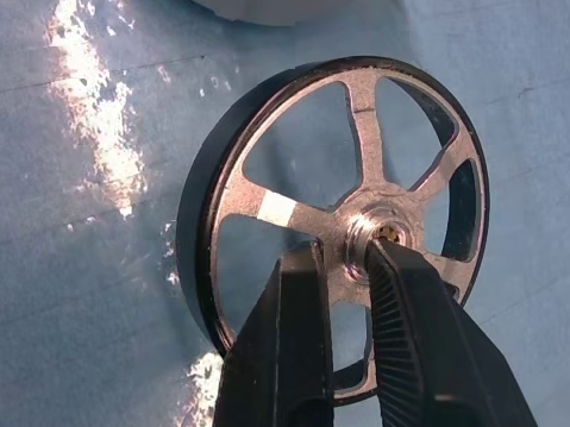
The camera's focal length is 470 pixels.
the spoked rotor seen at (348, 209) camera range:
104 millimetres
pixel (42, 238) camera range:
122 millimetres
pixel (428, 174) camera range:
114 millimetres
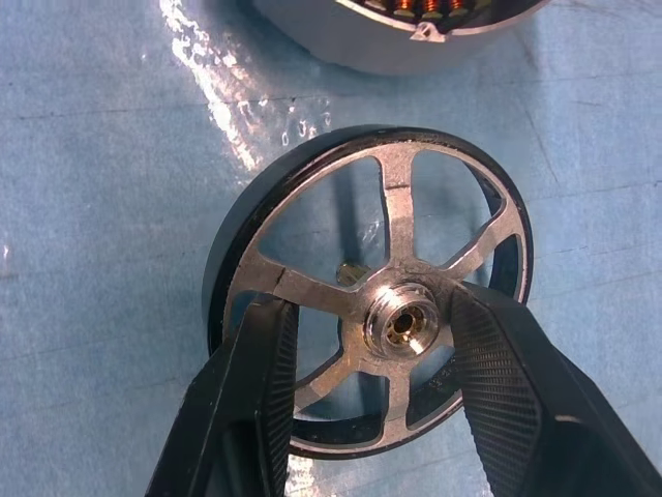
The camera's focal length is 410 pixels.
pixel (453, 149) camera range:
95 millimetres
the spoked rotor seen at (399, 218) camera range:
91 millimetres
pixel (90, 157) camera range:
104 millimetres
